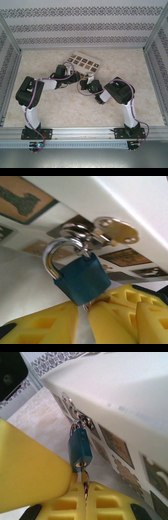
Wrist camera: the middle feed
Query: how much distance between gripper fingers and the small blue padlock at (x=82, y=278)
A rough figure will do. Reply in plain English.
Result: From the fingertips, the distance to the small blue padlock at (x=82, y=278) comes to 3cm.
